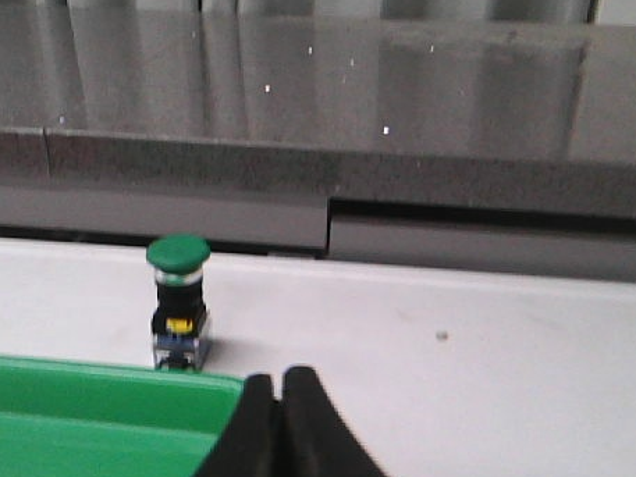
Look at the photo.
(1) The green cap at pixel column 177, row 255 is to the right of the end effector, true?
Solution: No.
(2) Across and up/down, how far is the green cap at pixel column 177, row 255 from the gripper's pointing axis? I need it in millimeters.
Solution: It's 62 millimeters to the left and 80 millimeters down.
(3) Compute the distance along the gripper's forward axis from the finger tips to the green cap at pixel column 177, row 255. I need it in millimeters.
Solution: About 272 millimeters, forward only.
